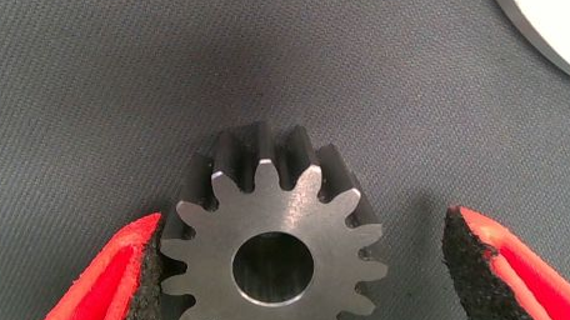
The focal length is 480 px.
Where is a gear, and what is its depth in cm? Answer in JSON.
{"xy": [293, 205], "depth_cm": 8.2}
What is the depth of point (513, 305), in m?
0.067
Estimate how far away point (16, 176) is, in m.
0.104
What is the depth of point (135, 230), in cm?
8.0
